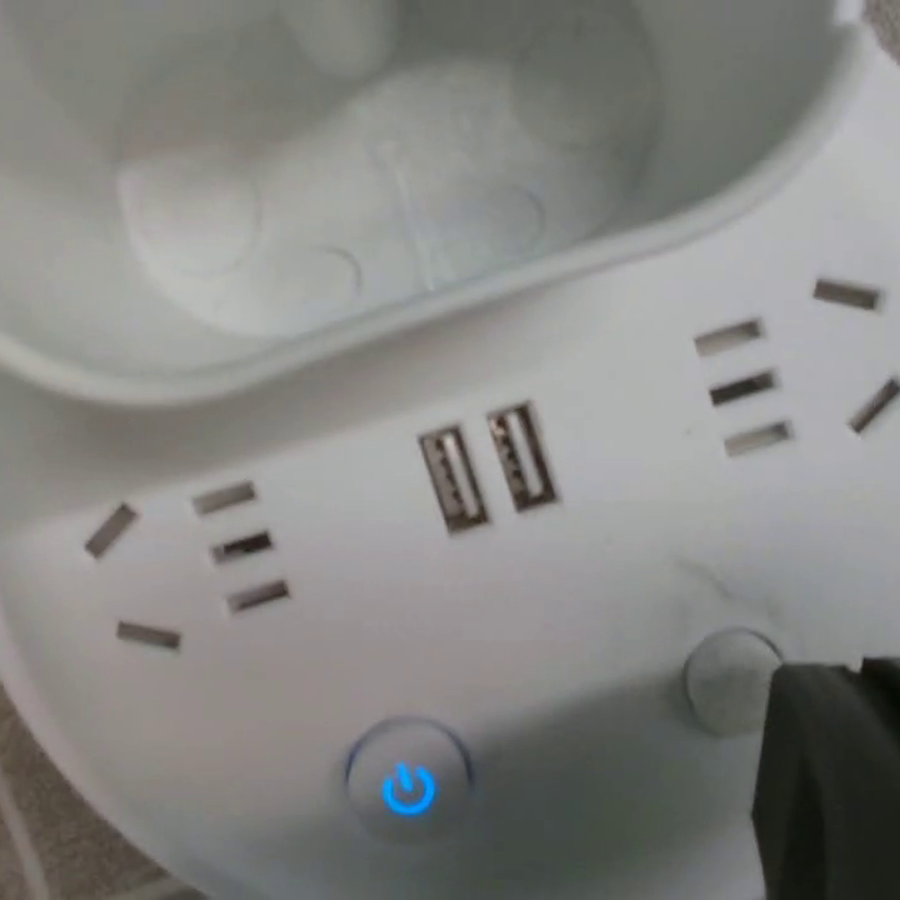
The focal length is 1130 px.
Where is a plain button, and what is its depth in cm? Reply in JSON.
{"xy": [734, 680], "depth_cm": 14.1}
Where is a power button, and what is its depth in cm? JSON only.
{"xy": [409, 780], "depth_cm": 14.3}
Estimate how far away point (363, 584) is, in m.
0.140
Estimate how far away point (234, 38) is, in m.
0.139
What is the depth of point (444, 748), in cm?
14.2
